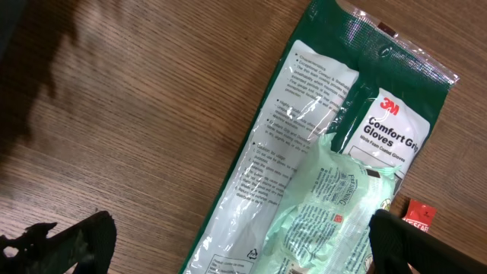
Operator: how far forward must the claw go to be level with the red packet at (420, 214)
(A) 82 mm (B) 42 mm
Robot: A
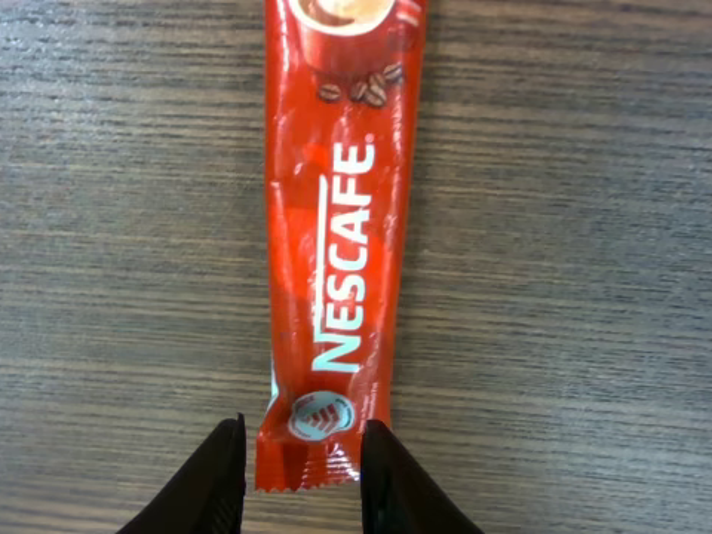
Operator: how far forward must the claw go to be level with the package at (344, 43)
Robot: 19 mm
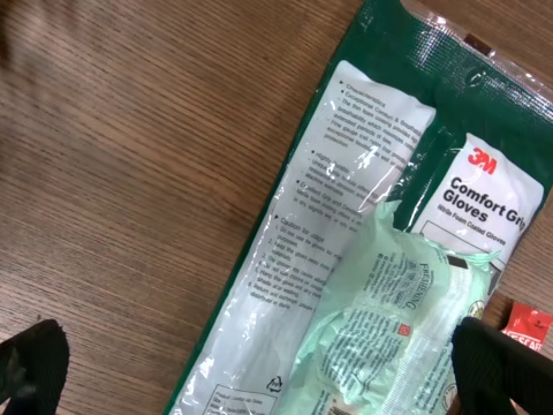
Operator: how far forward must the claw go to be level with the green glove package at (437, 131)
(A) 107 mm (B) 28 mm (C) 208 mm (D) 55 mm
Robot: A
